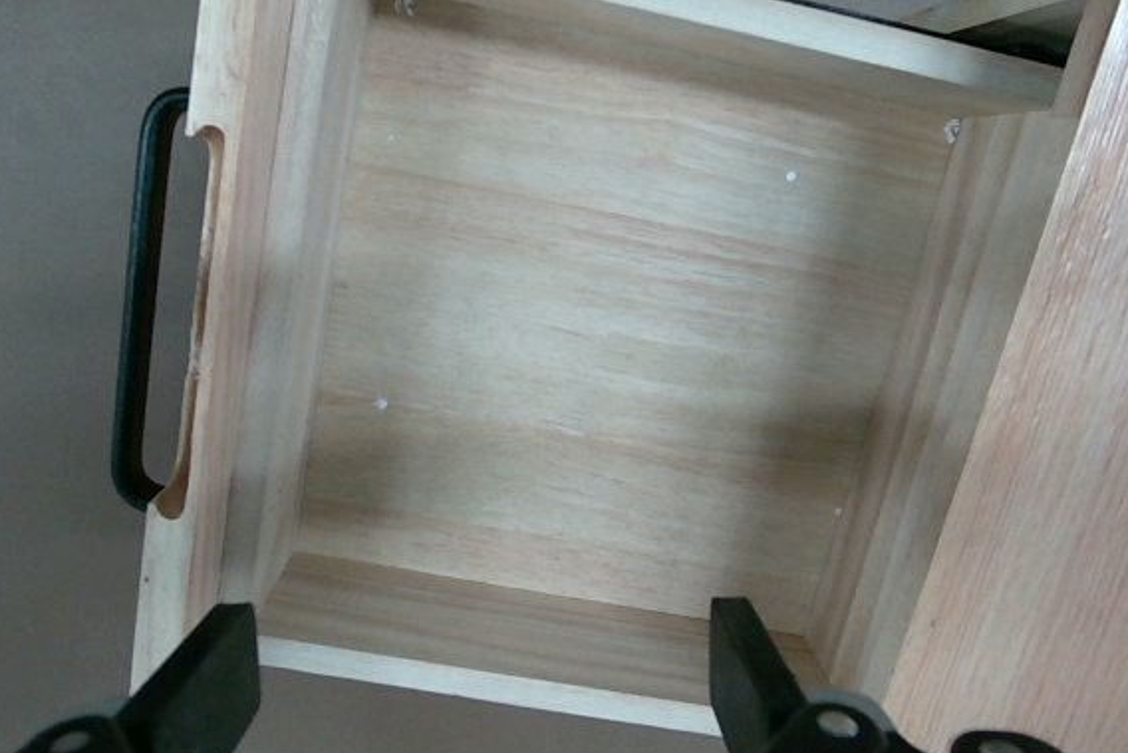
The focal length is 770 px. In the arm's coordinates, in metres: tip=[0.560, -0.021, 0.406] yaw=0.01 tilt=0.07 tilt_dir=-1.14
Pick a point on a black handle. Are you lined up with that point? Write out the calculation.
Black handle: pixel (161, 118)
Going straight down, the gripper lands at: (493, 343)
Offset right in the picture ≈ -0.116 m
Offset up in the picture ≈ 0.101 m
Picture right, in the arm's axes = (cos(yaw), sin(yaw)) = (cos(0.01), sin(0.01)) = (1.000, 0.010)
Picture up, in the arm's axes = (-sin(yaw), cos(yaw)) = (-0.010, 1.000)
Move = offset right × picture right + offset up × picture up = -0.116 × (1.000, 0.010) + 0.101 × (-0.010, 1.000) = (-0.117, 0.100) m
Target = tip + move = (0.560, -0.021) + (-0.117, 0.100) = (0.443, 0.079) m
Distance to move = √((-0.117)² + 0.100²) = 0.154 m
Lined up (within 0.02 m)? 0.154 ≥ 0.02, so no
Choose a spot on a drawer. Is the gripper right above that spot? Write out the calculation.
Drawer: pixel (634, 297)
Going straight down, the gripper lands at: (493, 343)
Offset right in the picture ≈ 0.064 m
Offset up in the picture ≈ 0.021 m
Picture right, in the arm's axes = (cos(yaw), sin(yaw)) = (cos(0.01), sin(0.01)) = (1.000, 0.010)
Picture up, in the arm's axes = (-sin(yaw), cos(yaw)) = (-0.010, 1.000)
Move = offset right × picture right + offset up × picture up = 0.064 × (1.000, 0.010) + 0.021 × (-0.010, 1.000) = (0.064, 0.022) m
Target = tip + move = (0.560, -0.021) + (0.064, 0.022) = (0.624, 0.001) m
Distance to move = √(0.064² + 0.022²) = 0.068 m
Lined up (within 0.02 m)? 0.068 ≥ 0.02, so no
